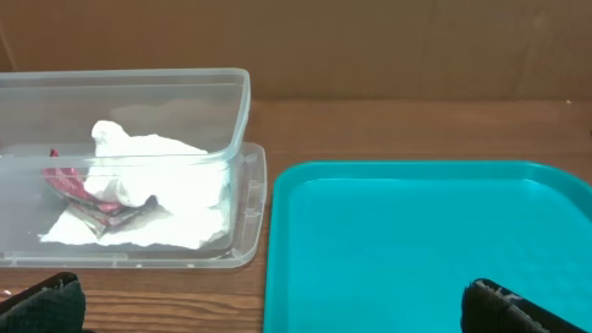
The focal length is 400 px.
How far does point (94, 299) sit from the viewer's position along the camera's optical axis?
0.29 metres

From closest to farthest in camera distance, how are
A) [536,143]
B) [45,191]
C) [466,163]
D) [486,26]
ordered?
[45,191] → [466,163] → [536,143] → [486,26]

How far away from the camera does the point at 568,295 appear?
30.1cm

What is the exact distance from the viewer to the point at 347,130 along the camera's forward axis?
20.81 inches

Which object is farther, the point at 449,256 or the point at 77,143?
the point at 77,143

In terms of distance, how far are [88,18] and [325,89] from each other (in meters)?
0.36

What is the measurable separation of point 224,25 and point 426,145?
1.047ft

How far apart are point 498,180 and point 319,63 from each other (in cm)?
28.9

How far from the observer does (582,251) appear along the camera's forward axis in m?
0.34

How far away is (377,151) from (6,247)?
38.6cm

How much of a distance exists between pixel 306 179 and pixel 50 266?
0.25 m

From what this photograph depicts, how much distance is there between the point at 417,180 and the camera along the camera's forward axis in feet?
1.40

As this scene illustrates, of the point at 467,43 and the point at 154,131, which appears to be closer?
the point at 154,131

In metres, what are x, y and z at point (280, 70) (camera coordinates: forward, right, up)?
(0.588, -0.023, 0.143)

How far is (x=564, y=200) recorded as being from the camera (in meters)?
0.40

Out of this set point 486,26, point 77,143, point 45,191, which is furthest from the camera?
point 486,26

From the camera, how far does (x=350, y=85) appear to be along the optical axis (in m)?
0.60

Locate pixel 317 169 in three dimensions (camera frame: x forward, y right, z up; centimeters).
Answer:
(42.6, 2.2, -0.3)

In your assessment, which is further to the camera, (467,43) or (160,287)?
(467,43)

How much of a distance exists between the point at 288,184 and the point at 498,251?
196mm

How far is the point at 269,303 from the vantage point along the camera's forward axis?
276mm

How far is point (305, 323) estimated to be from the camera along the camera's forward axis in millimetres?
277

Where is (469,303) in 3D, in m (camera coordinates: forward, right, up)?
(0.097, 0.041, -0.032)
